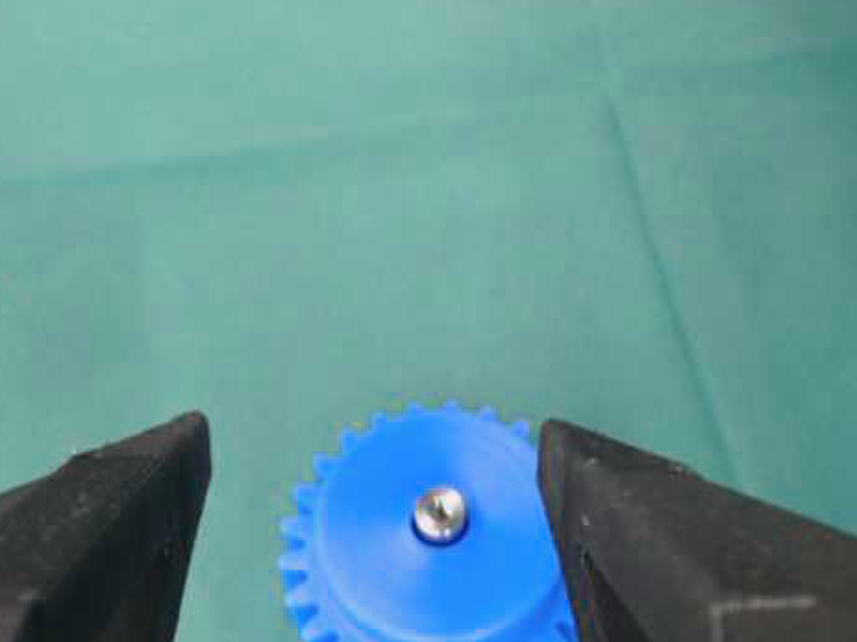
Question: From this photo, how wide is the shaft seen at [439, 513]?
Answer: The estimated width of the shaft seen at [439, 513] is 1.2 cm.

Question: Could you work out the distance between the green cloth seen at [348, 169] and the medium gear seen at [424, 568]?
Answer: The green cloth seen at [348, 169] and the medium gear seen at [424, 568] are 16.0 cm apart.

